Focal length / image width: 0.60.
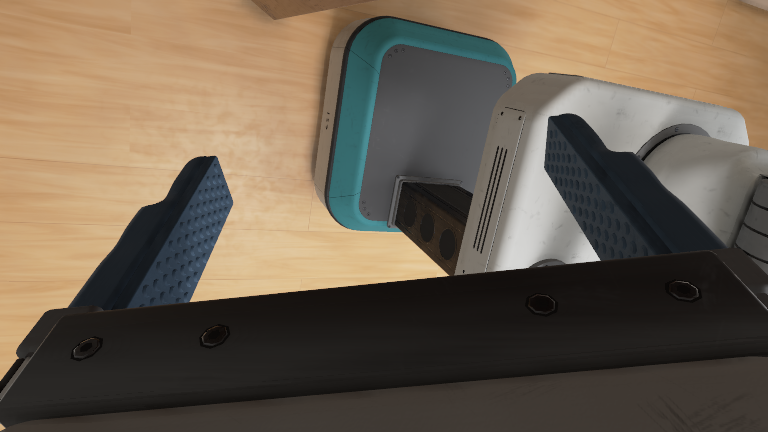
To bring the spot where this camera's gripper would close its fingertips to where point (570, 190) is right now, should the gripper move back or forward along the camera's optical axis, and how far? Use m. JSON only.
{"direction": "back", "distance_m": 0.022}

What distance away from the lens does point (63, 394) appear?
68mm

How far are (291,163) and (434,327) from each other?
124.9 centimetres

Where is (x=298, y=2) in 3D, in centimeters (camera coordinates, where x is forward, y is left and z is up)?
(77.9, 14.2, 35.4)

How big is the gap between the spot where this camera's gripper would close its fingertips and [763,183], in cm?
45.5

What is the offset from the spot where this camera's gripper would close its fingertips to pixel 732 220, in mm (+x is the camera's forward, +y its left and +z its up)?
(315, -354, -23)

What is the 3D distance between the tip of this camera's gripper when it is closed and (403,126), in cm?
92.6

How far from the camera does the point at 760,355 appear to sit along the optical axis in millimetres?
62

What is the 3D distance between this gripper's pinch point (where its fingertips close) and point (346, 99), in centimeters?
93.5

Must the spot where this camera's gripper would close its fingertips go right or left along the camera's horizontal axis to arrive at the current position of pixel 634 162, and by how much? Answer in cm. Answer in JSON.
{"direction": "right", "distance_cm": 6.6}

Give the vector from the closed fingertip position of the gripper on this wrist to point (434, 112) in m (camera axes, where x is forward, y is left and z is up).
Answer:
(0.922, -0.117, 0.220)

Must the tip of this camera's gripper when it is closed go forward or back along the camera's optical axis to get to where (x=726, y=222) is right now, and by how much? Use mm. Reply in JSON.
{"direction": "forward", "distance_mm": 318}

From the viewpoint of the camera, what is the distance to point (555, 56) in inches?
57.78

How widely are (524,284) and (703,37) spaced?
2.036 m

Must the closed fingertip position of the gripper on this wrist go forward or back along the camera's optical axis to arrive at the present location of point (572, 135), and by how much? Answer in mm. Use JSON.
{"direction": "back", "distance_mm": 22}

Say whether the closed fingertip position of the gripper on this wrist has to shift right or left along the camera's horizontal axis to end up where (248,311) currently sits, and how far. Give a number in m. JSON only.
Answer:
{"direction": "left", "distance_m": 0.022}

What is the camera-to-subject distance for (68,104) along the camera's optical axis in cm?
105.4

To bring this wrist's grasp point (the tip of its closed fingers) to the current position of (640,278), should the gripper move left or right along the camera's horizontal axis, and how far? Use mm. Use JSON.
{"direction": "right", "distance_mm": 40}

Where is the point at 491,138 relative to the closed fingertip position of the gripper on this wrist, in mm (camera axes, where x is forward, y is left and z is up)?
(384, -125, 71)

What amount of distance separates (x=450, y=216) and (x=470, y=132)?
1.079ft
